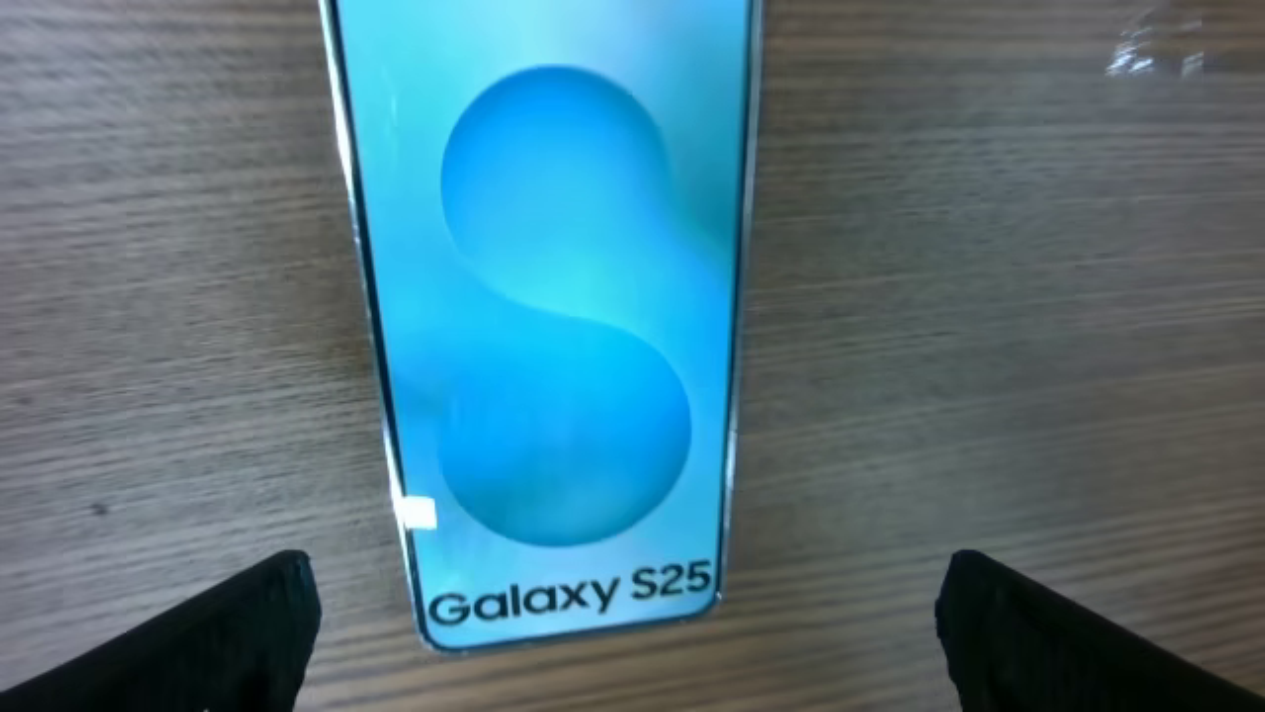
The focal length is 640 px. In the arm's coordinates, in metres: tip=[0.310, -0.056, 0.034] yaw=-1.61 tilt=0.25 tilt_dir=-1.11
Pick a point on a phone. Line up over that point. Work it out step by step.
Phone: pixel (546, 117)
Spot straight below the gripper: (592, 469)
Gap right in the picture ≈ -0.007 m
Gap up in the picture ≈ 0.066 m
Picture right, in the arm's axes = (cos(yaw), sin(yaw)) = (cos(-1.61), sin(-1.61)) = (-0.039, -0.999)
Picture up, in the arm's axes = (-sin(yaw), cos(yaw)) = (0.999, -0.039)
Move = gap right × picture right + gap up × picture up = -0.007 × (-0.039, -0.999) + 0.066 × (0.999, -0.039) = (0.066, 0.004) m
New position = tip + move = (0.310, -0.056) + (0.066, 0.004) = (0.376, -0.052) m
Length of the move = √(0.066² + 0.004²) = 0.066 m
Lined up already (within 0.02 m)? 0.066 ≥ 0.02, so no
